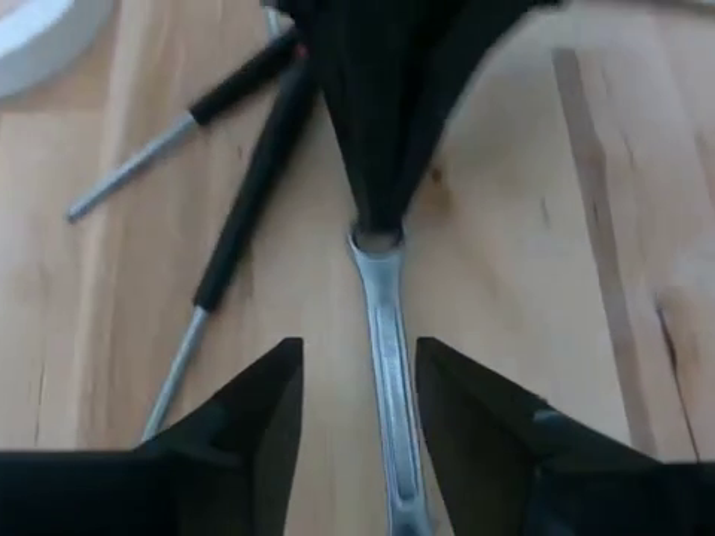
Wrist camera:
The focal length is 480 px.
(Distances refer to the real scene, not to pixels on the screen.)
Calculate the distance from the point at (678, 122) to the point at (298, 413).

About 18.2 centimeters, straight-line.

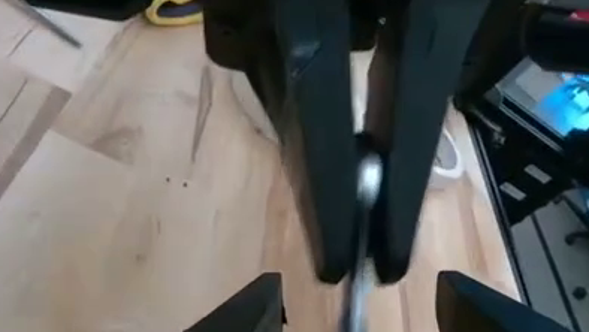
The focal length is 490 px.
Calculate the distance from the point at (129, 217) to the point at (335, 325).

About 12.0 centimeters, straight-line.

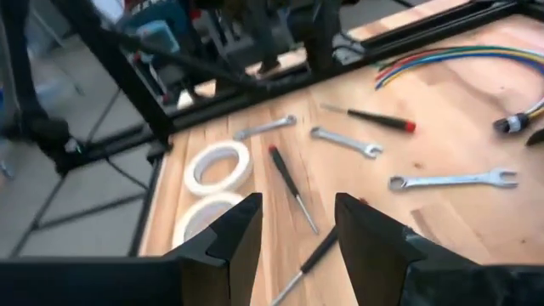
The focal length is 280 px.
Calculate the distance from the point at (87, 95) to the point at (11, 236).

About 239.7 centimeters, straight-line.

